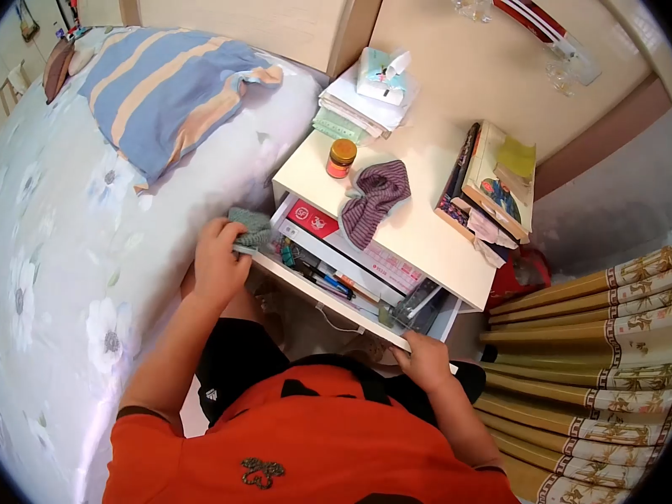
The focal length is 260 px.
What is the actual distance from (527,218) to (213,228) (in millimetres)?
556

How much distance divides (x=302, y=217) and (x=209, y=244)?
0.24m

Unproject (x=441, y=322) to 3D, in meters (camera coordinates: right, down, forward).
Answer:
(0.228, 0.155, 0.512)

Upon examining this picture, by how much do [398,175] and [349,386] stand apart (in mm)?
358

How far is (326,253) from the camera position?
20.54 inches

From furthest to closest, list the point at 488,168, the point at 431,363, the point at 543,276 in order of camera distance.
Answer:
the point at 543,276 → the point at 488,168 → the point at 431,363

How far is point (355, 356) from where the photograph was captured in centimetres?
77.7

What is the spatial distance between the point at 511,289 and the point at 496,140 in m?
0.45

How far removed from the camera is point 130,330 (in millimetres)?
311

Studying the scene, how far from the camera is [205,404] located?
1.237 feet

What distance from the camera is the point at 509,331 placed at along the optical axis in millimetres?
737

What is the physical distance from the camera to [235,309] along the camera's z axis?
43.2 cm

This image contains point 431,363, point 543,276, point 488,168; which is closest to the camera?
point 431,363

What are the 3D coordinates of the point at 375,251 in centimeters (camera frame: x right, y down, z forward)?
(8.1, -0.1, 52.7)

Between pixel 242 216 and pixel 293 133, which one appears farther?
pixel 293 133

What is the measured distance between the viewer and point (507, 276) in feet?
2.13

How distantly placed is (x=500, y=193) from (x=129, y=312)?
2.287ft

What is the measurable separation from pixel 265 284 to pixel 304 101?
0.59 m

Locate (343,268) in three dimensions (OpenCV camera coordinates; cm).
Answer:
(1.5, 3.4, 52.1)

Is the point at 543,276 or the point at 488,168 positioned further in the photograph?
the point at 543,276

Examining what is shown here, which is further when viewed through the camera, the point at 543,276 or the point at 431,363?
the point at 543,276

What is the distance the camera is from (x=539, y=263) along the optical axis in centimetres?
67.6

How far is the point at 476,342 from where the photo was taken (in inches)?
36.49
